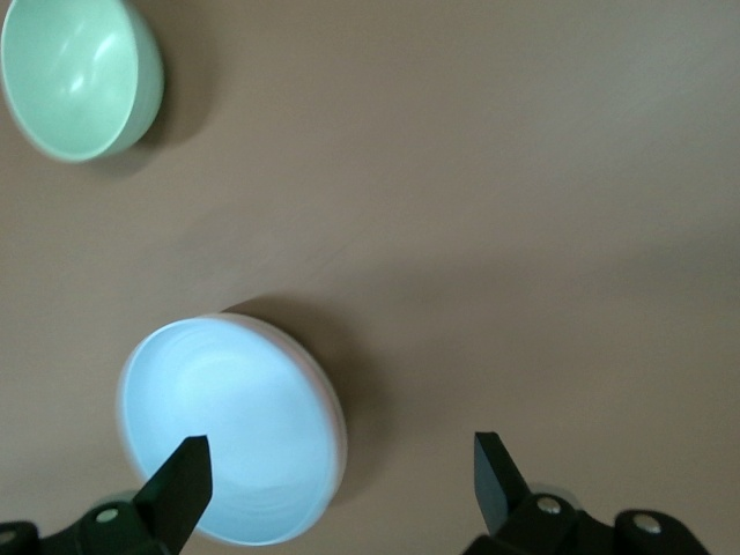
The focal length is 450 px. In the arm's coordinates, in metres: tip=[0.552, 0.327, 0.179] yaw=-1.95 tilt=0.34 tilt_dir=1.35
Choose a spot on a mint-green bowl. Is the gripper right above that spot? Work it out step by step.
Mint-green bowl: pixel (83, 80)
Spot straight below the gripper: (434, 322)
Gap right in the picture ≈ -0.288 m
Gap up in the picture ≈ 0.190 m
Picture right, in the arm's axes = (cos(yaw), sin(yaw)) = (cos(-1.95), sin(-1.95)) = (-0.370, -0.929)
Picture up, in the arm's axes = (-sin(yaw), cos(yaw)) = (0.929, -0.370)
Move = gap right * picture right + gap up * picture up = -0.288 * (-0.370, -0.929) + 0.190 * (0.929, -0.370) = (0.283, 0.197) m
New position = tip + move = (0.552, 0.327) + (0.283, 0.197) = (0.835, 0.524) m
Distance to move = sqrt(0.283^2 + 0.197^2) = 0.345 m
Lined up (within 0.02 m)? 0.345 >= 0.02, so no
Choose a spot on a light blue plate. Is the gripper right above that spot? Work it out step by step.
Light blue plate: pixel (222, 376)
Spot straight below the gripper: (434, 322)
Gap right in the picture ≈ -0.165 m
Gap up in the picture ≈ -0.048 m
Picture right, in the arm's axes = (cos(yaw), sin(yaw)) = (cos(-1.95), sin(-1.95)) = (-0.370, -0.929)
Picture up, in the arm's axes = (-sin(yaw), cos(yaw)) = (0.929, -0.370)
Move = gap right * picture right + gap up * picture up = -0.165 * (-0.370, -0.929) + (-0.048) * (0.929, -0.370) = (0.016, 0.171) m
New position = tip + move = (0.552, 0.327) + (0.016, 0.171) = (0.568, 0.498) m
Distance to move = sqrt(0.016^2 + 0.171^2) = 0.172 m
Lined up (within 0.02 m)? 0.172 >= 0.02, so no
